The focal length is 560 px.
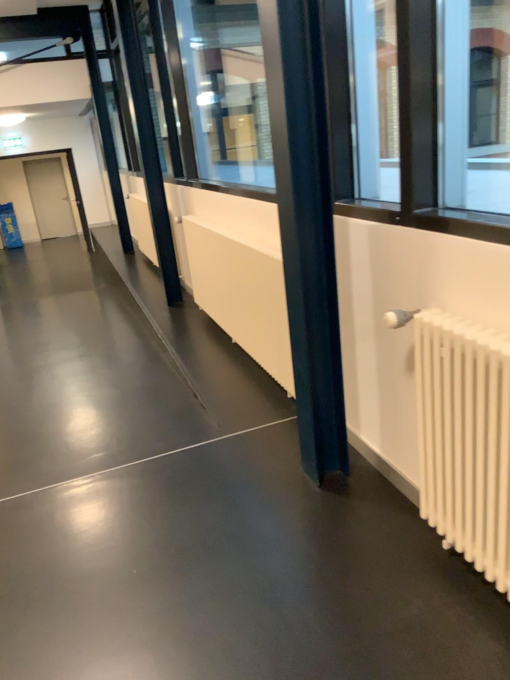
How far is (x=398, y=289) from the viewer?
198cm

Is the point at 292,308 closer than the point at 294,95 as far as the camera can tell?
No

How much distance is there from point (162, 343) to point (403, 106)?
306 cm

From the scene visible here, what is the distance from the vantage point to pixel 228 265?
11.8 ft

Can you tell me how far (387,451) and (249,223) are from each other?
1567 millimetres

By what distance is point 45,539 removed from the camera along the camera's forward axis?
2219 mm

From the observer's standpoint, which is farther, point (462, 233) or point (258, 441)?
point (258, 441)

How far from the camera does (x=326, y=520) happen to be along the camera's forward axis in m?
2.13

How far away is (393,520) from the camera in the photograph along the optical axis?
209 centimetres

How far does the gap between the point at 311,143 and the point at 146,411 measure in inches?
75.6

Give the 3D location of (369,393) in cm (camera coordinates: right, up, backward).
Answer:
(49, -26, -237)

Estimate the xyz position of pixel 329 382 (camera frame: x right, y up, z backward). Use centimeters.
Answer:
(30, -20, -219)

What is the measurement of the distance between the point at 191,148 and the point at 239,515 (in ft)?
11.2

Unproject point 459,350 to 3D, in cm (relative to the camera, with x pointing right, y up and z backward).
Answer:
(57, -5, -154)

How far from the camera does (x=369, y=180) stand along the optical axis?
88.7 inches

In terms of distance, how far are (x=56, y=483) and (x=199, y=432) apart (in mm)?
732

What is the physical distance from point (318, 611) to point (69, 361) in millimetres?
3266

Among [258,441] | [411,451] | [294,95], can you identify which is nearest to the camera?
[294,95]

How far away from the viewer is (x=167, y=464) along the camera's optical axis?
8.69 ft

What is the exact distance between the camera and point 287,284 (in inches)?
84.4

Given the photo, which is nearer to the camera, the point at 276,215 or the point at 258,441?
the point at 276,215

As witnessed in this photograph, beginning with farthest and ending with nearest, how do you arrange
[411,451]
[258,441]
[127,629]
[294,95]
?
[258,441], [411,451], [294,95], [127,629]

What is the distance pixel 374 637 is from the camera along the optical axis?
1624mm
